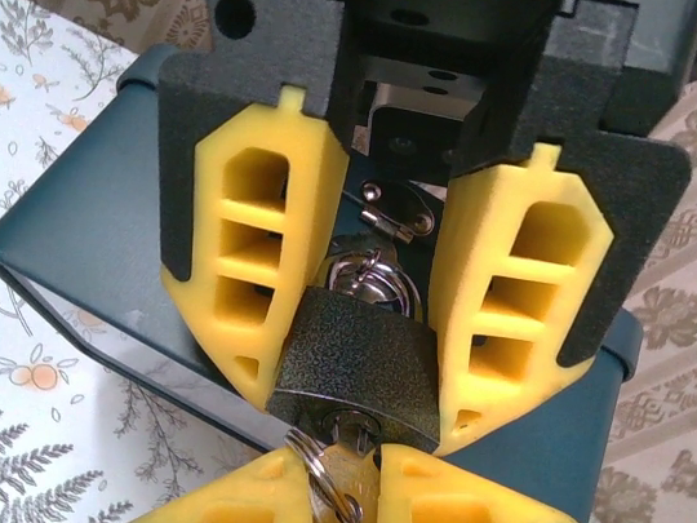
distance from camera to the hasp near [393, 217]? (Unit: millimetres)
135 millimetres, roughly.
From where this photo was taken, how far away is the padlock near [354, 364]? (Unit: millimetres)
91 millimetres from the camera.
Which is the more faraway one, the box near [78, 267] or the key near [347, 502]?
My answer is the box.
Using depth, how far is the box near [78, 267] from the hasp near [393, 217]? (Unit: millimetres)
Estimated: 78 millimetres.
how far away is pixel [334, 116] from the camera in this shot
(Unit: millimetres)
Looks like 77 millimetres.
How much further from the camera does pixel [522, 464] appear to be than pixel [558, 227]? (Unit: millimetres)
Just about 43 millimetres.
